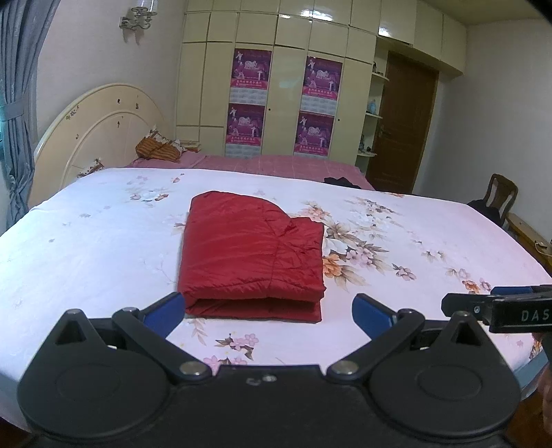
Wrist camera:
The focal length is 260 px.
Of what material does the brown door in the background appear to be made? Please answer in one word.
Wood

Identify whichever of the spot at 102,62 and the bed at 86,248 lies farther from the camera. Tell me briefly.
The spot at 102,62, I'd say.

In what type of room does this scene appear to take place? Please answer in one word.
Bedroom

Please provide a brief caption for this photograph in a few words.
Folded red bedding on a floral sheet

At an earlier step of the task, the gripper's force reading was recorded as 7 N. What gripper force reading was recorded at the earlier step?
The recorded gripper force reading was 7 N.

